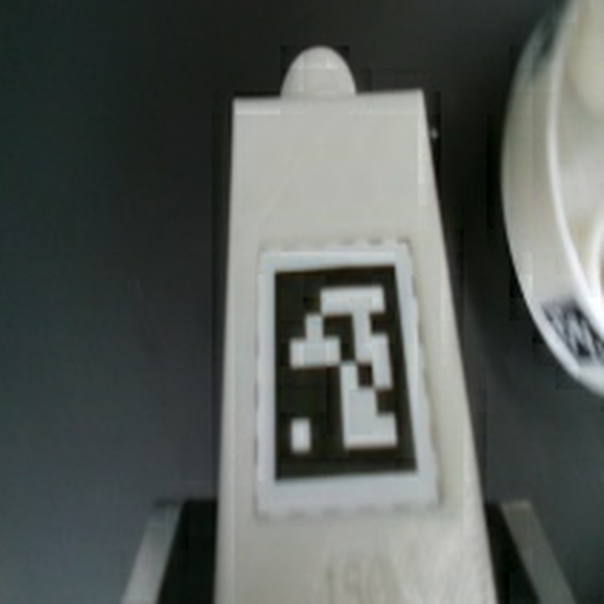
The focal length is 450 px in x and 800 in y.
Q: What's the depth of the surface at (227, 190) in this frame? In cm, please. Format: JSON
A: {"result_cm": 18.1}
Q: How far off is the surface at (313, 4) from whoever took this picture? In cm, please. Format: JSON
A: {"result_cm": 19.0}
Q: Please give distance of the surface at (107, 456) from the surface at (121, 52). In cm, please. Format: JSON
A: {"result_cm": 8.9}
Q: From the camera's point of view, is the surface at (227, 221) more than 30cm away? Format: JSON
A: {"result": false}
